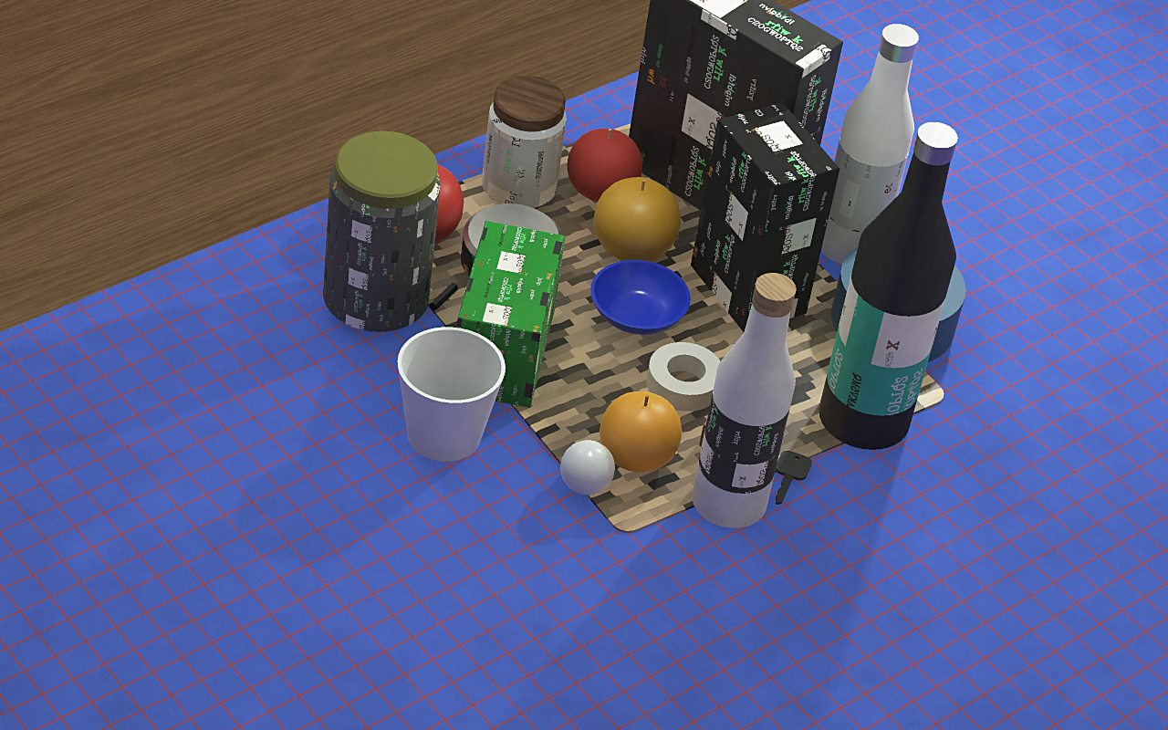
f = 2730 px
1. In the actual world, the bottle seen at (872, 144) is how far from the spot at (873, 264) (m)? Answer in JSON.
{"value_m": 0.22}
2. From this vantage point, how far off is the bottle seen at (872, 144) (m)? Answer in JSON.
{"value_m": 2.29}
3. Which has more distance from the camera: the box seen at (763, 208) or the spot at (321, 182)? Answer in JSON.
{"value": "spot at (321, 182)"}
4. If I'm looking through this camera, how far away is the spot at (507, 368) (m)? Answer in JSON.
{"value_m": 2.18}
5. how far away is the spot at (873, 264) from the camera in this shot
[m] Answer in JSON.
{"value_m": 2.10}
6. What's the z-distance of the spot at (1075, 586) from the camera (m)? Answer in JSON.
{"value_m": 2.14}
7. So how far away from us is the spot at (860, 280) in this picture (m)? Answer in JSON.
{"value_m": 2.12}
